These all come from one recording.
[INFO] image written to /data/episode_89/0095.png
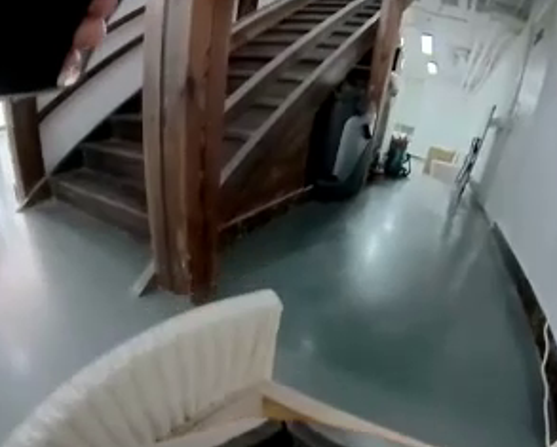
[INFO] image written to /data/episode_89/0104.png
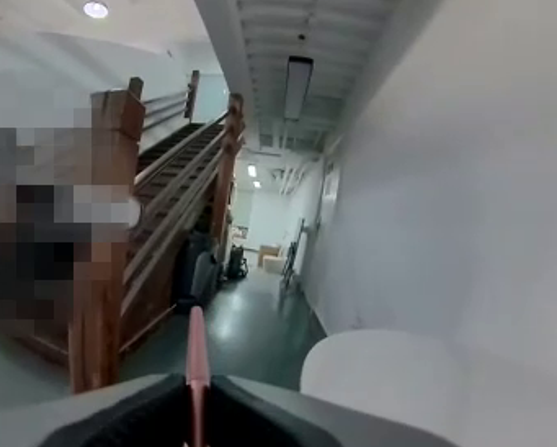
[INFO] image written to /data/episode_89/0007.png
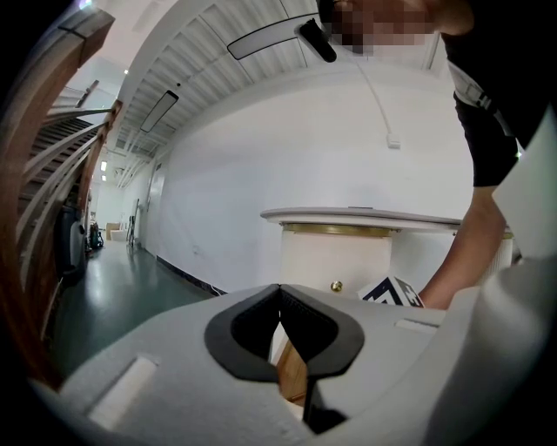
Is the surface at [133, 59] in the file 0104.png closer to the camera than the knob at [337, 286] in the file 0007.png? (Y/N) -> N
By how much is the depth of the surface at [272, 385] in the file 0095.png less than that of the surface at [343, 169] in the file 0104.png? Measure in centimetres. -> 280.5
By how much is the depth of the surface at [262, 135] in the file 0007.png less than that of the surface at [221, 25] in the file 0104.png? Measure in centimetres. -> 69.3
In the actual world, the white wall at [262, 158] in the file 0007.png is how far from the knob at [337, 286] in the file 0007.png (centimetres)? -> 113.4
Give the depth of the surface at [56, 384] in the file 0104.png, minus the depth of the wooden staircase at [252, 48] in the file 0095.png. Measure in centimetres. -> -138.7
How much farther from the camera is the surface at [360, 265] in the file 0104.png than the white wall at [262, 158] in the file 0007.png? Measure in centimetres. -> 80.2
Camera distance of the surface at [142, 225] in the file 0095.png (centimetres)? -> 124.7
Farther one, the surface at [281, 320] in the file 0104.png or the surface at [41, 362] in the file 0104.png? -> surface at [281, 320] in the file 0104.png
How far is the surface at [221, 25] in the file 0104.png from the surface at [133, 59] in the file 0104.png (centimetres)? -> 212.8
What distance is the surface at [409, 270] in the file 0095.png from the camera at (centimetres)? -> 138.9
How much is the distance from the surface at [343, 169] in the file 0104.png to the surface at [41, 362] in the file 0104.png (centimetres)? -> 331.8
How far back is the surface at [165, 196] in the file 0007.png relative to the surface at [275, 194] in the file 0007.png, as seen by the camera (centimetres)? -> 84.2
